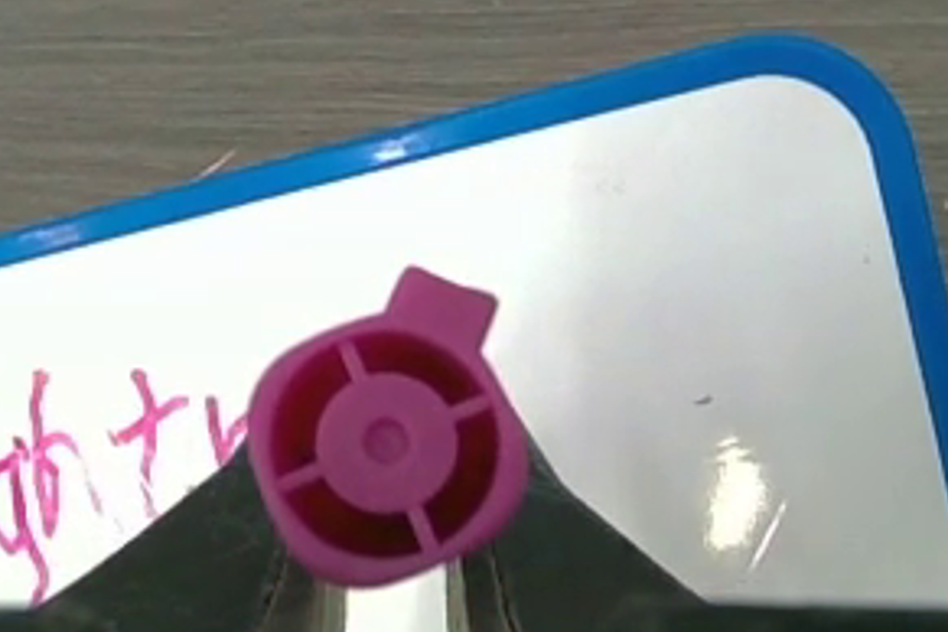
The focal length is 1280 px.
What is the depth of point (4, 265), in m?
0.236
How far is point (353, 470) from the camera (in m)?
0.082
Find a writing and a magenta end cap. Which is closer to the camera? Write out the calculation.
Writing: pixel (8, 509), depth: about 24.6 cm
Magenta end cap: pixel (392, 464), depth: about 8.3 cm
Comparison: 8.3 < 24.6
Answer: magenta end cap
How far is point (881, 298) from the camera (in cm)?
18.9
